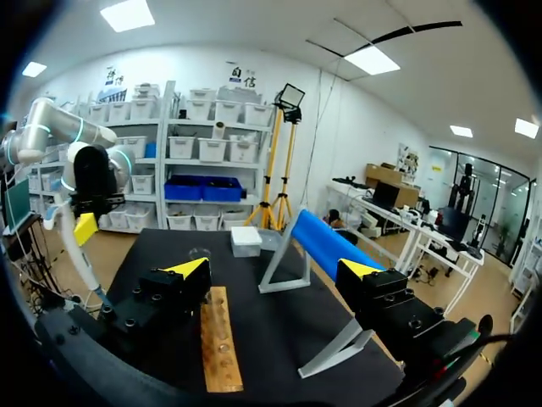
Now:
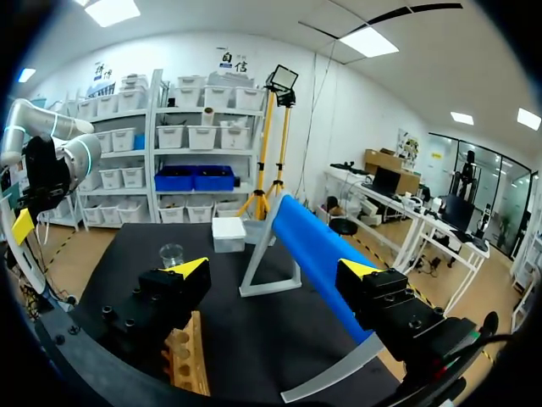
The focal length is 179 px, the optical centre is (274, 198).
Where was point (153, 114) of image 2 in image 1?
[165, 124]
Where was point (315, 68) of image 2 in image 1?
[320, 84]
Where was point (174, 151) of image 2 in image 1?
[185, 161]
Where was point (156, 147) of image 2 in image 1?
[167, 157]
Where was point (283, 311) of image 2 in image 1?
[296, 304]
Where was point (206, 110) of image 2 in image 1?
[217, 124]
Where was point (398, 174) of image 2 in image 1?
[397, 188]
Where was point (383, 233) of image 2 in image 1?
[382, 245]
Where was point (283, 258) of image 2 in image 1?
[294, 261]
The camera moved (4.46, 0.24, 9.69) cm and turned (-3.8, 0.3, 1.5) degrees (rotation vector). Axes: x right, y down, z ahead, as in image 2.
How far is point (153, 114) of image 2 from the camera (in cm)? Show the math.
Match in image 1: (165, 124)
Lens distortion: too large to triangulate
Depth ≈ 130.3 cm
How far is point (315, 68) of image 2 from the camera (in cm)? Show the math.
Match in image 1: (320, 84)
Lens distortion: too large to triangulate
Depth ≈ 214.7 cm
